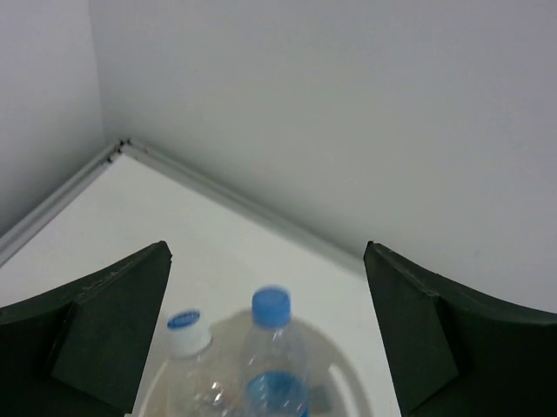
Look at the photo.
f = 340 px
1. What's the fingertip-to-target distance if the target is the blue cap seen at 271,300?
14.1 centimeters.
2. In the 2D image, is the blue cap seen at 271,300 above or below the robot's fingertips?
Below.
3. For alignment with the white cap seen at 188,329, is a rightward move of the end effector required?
No.
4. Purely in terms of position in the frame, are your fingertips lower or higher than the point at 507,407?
Higher.
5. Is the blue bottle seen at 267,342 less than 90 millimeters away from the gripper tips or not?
No.
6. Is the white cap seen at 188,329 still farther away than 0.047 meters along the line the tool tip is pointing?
No.
